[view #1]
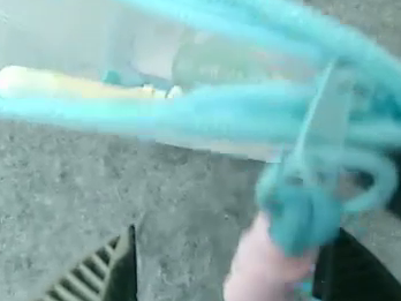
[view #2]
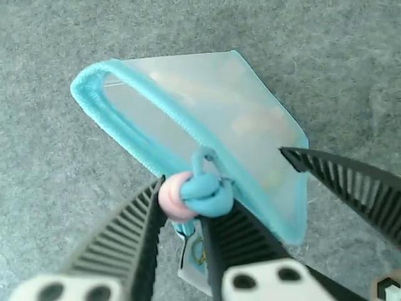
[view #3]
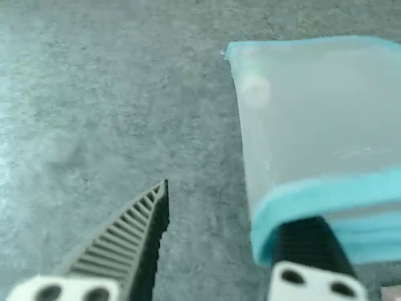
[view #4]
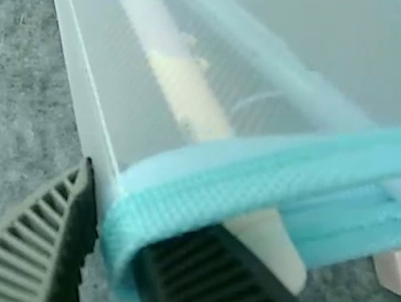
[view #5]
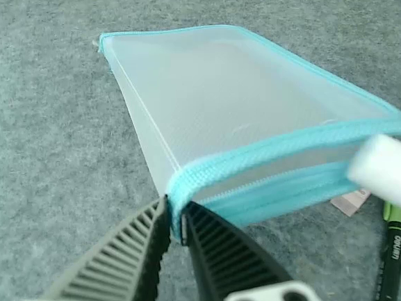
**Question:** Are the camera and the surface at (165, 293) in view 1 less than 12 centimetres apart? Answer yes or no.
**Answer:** no

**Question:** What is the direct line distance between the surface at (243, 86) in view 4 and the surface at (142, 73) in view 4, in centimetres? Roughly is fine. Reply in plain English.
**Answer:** The surface at (243, 86) in view 4 and the surface at (142, 73) in view 4 are 3 centimetres apart.

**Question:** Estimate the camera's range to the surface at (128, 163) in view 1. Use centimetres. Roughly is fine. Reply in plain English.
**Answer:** Measured from the camera, the surface at (128, 163) in view 1 is 24 centimetres away.

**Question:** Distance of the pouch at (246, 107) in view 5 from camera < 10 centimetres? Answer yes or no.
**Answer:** no

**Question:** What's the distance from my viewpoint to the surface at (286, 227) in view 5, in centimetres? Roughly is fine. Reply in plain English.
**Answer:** Measured from the camera, the surface at (286, 227) in view 5 is 18 centimetres away.

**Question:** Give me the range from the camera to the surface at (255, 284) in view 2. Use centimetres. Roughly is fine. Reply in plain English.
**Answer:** The surface at (255, 284) in view 2 has a depth from the camera of 7 centimetres.

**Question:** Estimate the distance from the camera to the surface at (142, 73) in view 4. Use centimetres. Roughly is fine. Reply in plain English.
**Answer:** The image puts the surface at (142, 73) in view 4 at a depth of 16 centimetres.

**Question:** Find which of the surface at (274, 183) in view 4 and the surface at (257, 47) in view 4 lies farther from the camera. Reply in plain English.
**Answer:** Checking the surface at (274, 183) in view 4 against the surface at (257, 47) in view 4, the farther from the camera turns out to be the surface at (257, 47) in view 4.

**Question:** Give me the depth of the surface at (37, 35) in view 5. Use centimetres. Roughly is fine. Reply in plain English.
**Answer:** From where the picture was taken, the surface at (37, 35) in view 5 is about 26 centimetres away.

